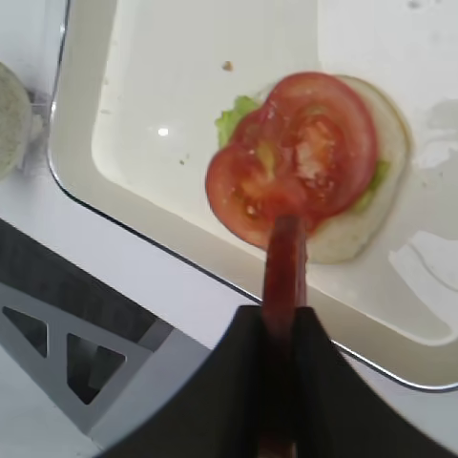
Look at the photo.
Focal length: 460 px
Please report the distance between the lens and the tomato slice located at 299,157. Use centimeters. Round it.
About 21 cm.
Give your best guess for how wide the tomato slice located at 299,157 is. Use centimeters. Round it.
About 6 cm.
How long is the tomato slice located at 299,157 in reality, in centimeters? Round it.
About 9 cm.
